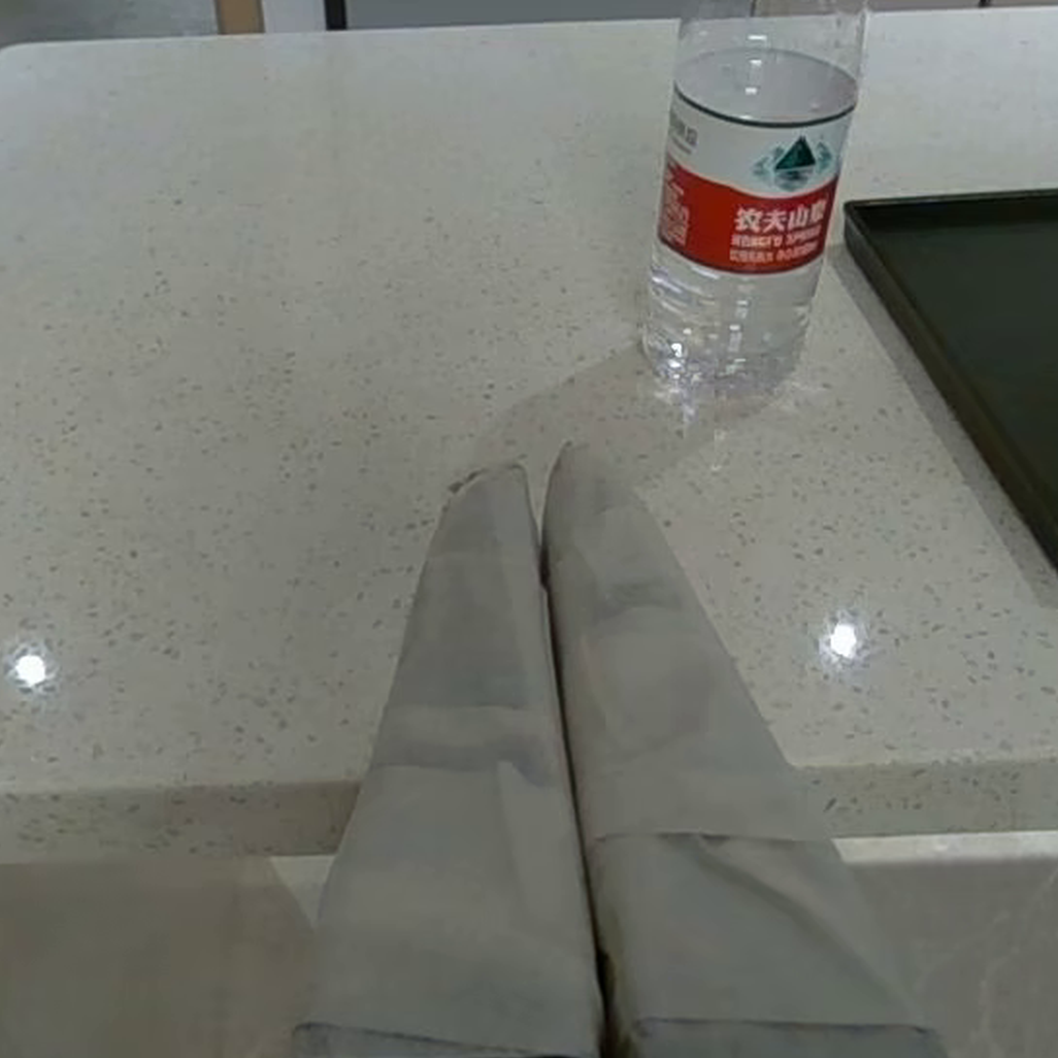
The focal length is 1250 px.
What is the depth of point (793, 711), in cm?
37.9
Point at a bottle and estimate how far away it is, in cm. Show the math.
Location: (777, 20)
Edge pixels: (673, 113), (844, 134)
Size in pixels = √((844 - 673)² + (134 - 113)²) = 172 px
Real size ≈ 5.8 cm
Depth = focal length × real size / size in pixels = 1250 × 5.8 / 172 = 42.2 cm
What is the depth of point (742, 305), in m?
0.465
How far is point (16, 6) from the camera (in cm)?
375.8
